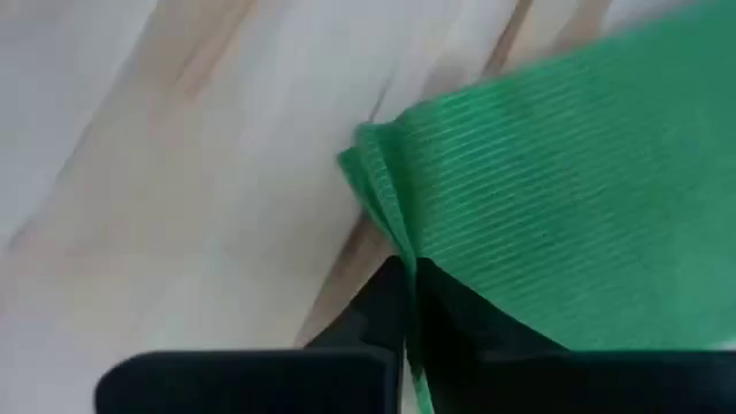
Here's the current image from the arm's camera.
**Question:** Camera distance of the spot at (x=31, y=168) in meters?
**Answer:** 0.114 metres

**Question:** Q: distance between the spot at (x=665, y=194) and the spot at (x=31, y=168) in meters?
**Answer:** 0.194 metres

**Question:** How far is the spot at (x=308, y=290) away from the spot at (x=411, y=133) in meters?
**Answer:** 0.056 metres

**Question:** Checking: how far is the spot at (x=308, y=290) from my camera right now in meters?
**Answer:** 0.110 metres

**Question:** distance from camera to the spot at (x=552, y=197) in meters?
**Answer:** 0.111 metres

